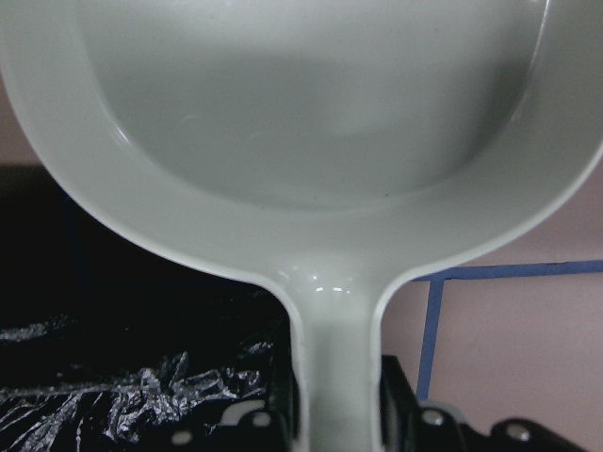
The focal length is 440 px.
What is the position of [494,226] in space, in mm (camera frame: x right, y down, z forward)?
(70, 0, 162)

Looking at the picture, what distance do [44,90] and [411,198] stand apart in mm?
157

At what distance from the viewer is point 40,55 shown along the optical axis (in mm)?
163

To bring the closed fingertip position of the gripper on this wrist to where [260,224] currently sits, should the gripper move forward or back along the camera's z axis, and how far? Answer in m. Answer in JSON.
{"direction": "forward", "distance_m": 0.034}

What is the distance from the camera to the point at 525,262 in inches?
12.29

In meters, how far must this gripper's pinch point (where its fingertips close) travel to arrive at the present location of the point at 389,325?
0.17

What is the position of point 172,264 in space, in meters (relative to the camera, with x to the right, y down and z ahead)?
(-0.084, 0.025, 0.282)

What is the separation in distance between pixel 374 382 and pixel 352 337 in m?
0.02

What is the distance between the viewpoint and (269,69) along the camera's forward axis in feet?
0.68

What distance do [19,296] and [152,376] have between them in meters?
0.11

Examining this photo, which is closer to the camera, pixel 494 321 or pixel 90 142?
pixel 90 142

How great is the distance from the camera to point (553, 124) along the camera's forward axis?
18.1 centimetres

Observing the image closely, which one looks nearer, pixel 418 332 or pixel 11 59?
pixel 11 59

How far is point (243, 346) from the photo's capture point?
24.7 cm

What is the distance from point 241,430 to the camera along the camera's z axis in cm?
11.0

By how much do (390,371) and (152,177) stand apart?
0.419 feet

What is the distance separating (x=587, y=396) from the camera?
14.13 inches

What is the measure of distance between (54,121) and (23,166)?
12.4cm

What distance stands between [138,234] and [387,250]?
93 millimetres

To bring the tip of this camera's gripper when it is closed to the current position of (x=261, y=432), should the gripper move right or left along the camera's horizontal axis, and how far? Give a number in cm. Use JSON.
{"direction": "left", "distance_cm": 2.2}

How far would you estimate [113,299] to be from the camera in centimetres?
27.6

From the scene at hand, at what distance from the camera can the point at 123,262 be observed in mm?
278

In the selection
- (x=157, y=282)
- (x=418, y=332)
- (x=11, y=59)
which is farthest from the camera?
(x=418, y=332)

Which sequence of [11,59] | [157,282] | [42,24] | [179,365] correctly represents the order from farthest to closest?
[157,282]
[179,365]
[42,24]
[11,59]

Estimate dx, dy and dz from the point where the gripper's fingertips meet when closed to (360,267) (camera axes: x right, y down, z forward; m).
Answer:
(0.010, -0.042, 0.006)

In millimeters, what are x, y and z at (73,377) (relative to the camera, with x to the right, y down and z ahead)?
(-123, 80, 232)

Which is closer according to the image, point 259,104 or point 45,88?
point 45,88
